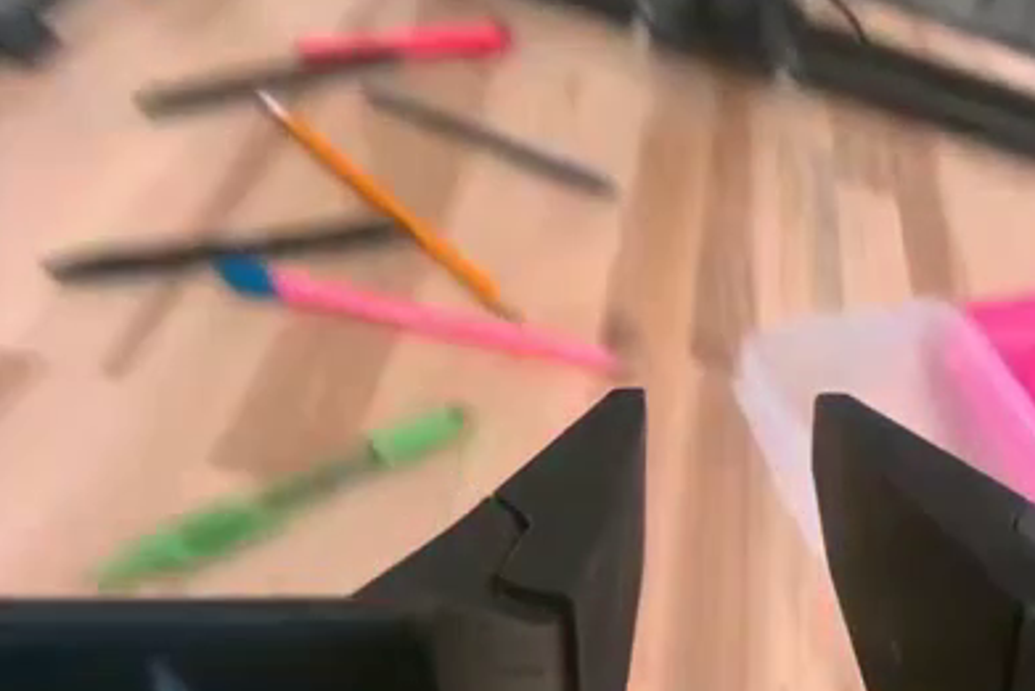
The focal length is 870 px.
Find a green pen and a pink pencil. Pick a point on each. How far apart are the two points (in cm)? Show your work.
Green pen: pixel (210, 533), depth ≈ 29.0 cm
Pink pencil: pixel (480, 332), depth ≈ 38.7 cm
Difference in the image plane ≈ 9.6 cm
Depth difference = 38.7 - 29.0 = 9.7 cm
Total distance = √(difference in the image plane² + depth difference²) = √(9.6² + 9.7²) = 13.6 cm
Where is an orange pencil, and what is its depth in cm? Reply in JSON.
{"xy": [311, 138], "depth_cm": 43.7}
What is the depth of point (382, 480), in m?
0.33
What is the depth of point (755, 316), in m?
0.45
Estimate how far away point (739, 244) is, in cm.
48.7
